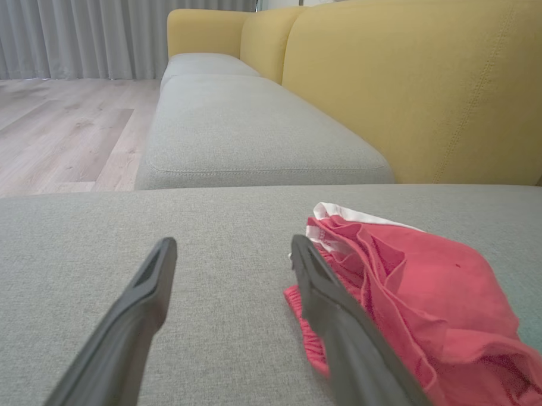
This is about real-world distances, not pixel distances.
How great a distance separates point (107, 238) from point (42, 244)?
0.067 m

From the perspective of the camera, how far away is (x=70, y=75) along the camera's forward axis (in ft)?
10.101

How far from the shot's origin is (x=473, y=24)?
579 mm

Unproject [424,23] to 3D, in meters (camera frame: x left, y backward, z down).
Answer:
(-0.330, -0.682, -0.389)

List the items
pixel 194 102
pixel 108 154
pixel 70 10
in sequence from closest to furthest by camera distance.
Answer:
1. pixel 194 102
2. pixel 108 154
3. pixel 70 10

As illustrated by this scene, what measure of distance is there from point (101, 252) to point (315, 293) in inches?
10.05

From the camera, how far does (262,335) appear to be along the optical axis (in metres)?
0.209

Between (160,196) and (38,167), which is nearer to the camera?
(160,196)

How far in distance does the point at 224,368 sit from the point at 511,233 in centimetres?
37.5

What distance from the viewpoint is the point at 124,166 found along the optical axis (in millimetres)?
1293

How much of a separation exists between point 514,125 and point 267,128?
0.484m

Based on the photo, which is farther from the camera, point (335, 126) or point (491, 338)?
point (335, 126)

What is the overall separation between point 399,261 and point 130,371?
175 mm

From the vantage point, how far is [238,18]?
2489 mm

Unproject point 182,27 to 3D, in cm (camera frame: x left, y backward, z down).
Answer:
(74.4, -242.9, -148.8)

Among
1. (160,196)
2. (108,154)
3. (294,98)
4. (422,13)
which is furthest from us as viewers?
(108,154)

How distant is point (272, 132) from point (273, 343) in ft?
1.807

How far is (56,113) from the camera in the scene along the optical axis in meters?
1.913

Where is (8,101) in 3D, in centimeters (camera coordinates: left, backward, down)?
(212.7, -209.7, -84.3)

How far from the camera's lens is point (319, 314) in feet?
0.275

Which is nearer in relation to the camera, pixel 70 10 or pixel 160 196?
pixel 160 196

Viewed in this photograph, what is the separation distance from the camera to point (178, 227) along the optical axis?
0.314 m

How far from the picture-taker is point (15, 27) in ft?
8.890
